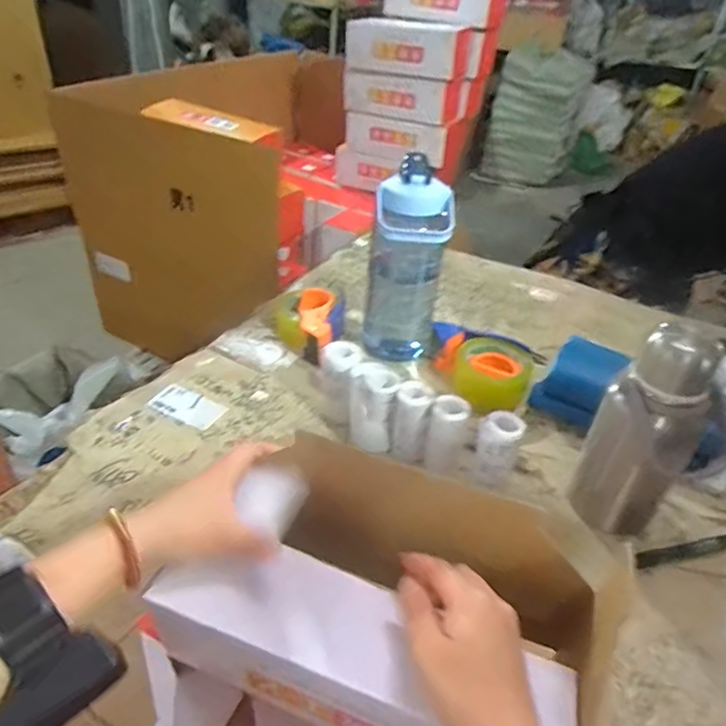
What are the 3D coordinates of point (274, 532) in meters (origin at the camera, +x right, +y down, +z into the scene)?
(-0.065, 0.125, 0.407)

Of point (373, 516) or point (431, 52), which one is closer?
point (373, 516)

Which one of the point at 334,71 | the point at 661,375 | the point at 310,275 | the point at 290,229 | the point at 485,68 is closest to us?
the point at 661,375

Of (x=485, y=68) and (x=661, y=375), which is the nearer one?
(x=661, y=375)

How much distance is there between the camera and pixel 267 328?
2.991ft

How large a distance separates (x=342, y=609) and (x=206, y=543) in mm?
109

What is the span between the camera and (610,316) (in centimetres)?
101.8

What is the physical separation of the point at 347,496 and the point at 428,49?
1.349 meters

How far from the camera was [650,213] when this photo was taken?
4.374 feet

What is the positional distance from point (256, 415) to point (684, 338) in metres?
0.512

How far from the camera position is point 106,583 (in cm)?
36.6

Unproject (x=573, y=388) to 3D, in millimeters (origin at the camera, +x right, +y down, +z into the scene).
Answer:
(295, 36, 773)

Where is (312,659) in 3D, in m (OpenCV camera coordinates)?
(-0.034, 0.196, 0.365)

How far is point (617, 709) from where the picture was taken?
490mm

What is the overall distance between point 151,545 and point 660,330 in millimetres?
491

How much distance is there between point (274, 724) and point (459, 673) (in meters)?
0.214

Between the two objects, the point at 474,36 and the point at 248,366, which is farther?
the point at 474,36

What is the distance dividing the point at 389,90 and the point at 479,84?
0.280m

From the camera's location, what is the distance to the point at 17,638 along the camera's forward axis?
1.064 ft

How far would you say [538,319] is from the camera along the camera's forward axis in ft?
3.287

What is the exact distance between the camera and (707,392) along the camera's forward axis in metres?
0.529

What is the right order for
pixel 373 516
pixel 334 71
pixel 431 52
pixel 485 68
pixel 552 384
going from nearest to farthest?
pixel 373 516
pixel 552 384
pixel 431 52
pixel 485 68
pixel 334 71

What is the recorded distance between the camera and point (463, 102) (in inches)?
61.11
